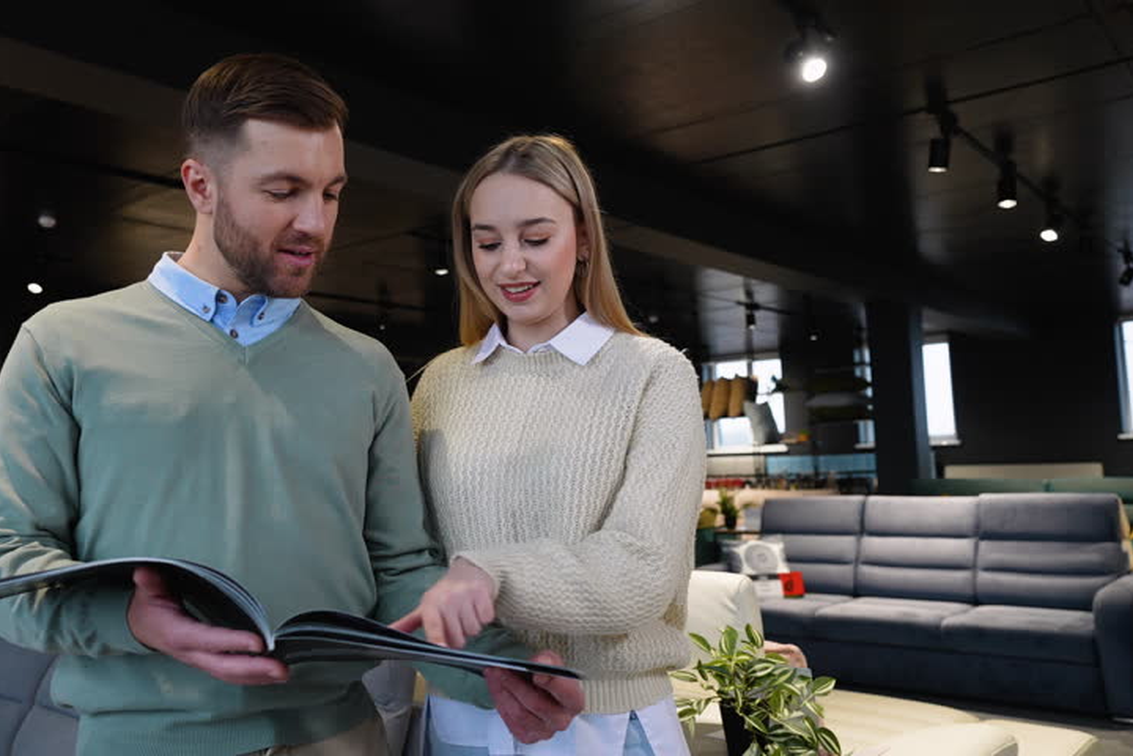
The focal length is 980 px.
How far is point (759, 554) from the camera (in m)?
5.47
